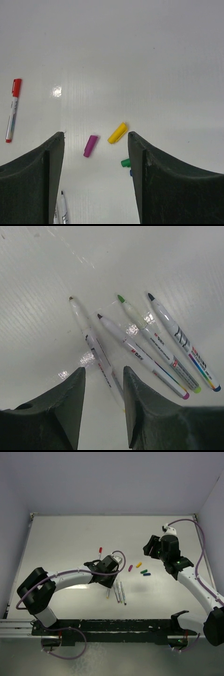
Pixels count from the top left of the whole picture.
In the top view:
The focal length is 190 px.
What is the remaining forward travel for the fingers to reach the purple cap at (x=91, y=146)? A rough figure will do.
approximately 8 cm
